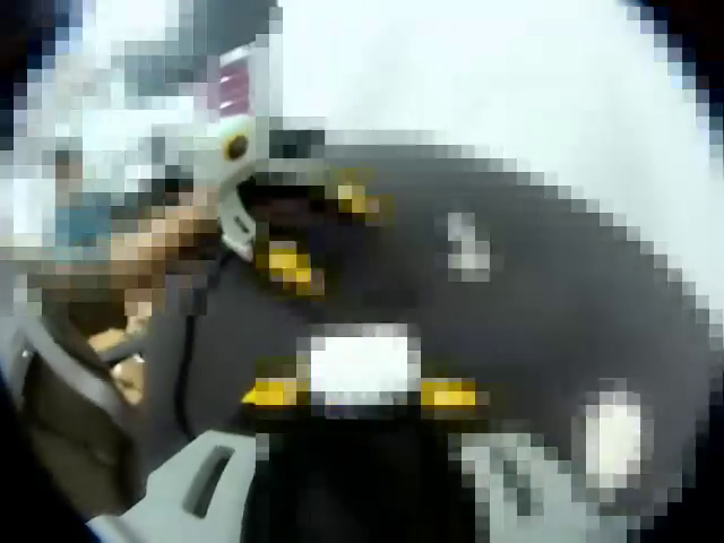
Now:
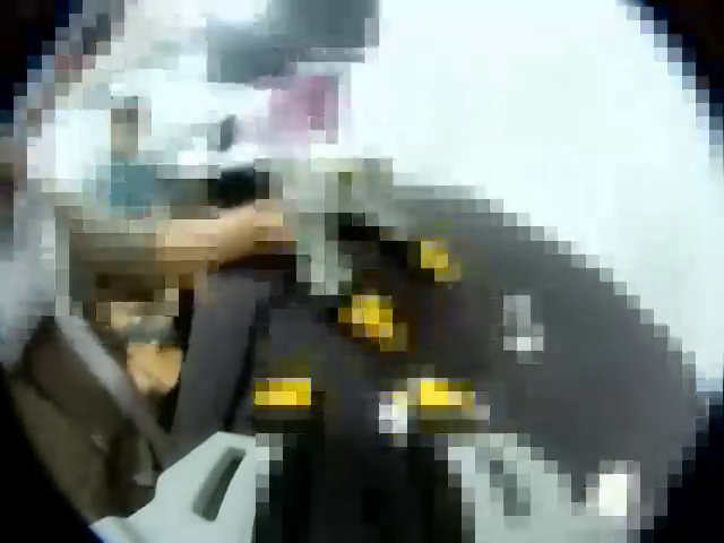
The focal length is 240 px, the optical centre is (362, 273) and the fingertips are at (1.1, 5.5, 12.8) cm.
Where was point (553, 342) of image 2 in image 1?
[502, 257]
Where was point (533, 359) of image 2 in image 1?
[480, 276]
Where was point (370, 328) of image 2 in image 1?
[287, 273]
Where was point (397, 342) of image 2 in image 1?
[316, 286]
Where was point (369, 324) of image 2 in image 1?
[286, 269]
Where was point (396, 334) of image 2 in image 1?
[314, 278]
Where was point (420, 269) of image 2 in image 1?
[343, 215]
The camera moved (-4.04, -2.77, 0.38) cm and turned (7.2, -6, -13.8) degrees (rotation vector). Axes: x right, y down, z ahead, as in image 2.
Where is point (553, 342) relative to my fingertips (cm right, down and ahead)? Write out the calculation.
Match in image 1: (502, 257)
Lens distortion: too large to triangulate
Depth by eye ≈ 18.7 cm
Right of the camera ≈ 20.3 cm
Down from the camera ≈ 7.4 cm
Offset = (right, down, depth) − fingertips = (20.3, 7.4, 18.7) − (1.1, 5.5, 12.8) = (19.2, 1.9, 5.9) cm
Between the fingers? no
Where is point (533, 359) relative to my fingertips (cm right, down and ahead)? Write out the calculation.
Match in image 1: (480, 276)
Lens distortion: too large to triangulate
Depth by eye ≈ 17.2 cm
Right of the camera ≈ 16.0 cm
Down from the camera ≈ 8.1 cm
Offset = (right, down, depth) − fingertips = (16.0, 8.1, 17.2) − (1.1, 5.5, 12.8) = (14.9, 2.6, 4.4) cm
Between the fingers? no
